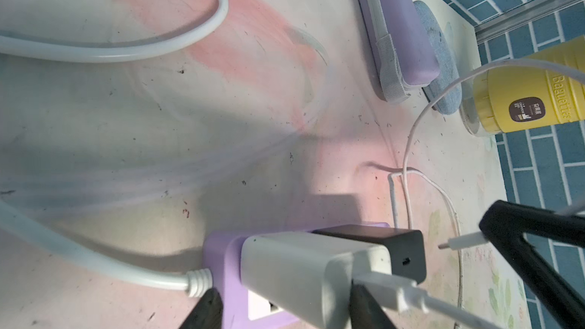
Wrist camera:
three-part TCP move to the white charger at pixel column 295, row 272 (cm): 0.4 right / 0.1 up / 0.7 forward
